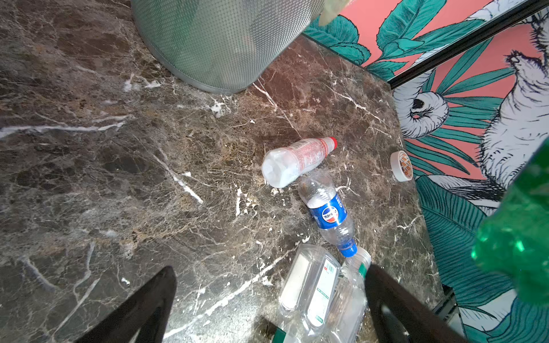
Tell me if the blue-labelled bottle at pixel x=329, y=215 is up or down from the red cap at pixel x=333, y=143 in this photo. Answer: Down
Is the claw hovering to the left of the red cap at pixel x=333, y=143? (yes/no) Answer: Yes
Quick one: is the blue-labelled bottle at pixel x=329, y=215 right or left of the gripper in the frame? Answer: Right
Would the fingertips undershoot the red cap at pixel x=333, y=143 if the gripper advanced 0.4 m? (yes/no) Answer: No
